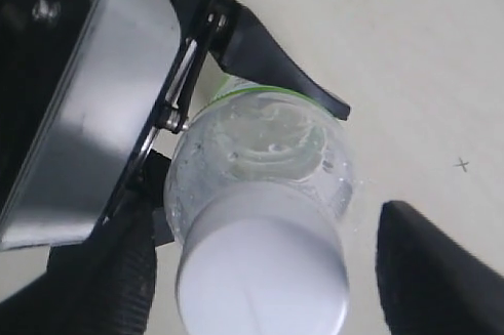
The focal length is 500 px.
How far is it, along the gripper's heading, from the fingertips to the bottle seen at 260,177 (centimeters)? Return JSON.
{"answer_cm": 1.9}
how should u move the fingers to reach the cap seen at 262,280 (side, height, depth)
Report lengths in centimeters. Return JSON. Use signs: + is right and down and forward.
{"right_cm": -0.2, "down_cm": 0.2, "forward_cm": -1.1}
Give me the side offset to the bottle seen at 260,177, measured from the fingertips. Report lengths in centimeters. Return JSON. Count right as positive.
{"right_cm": -0.2}
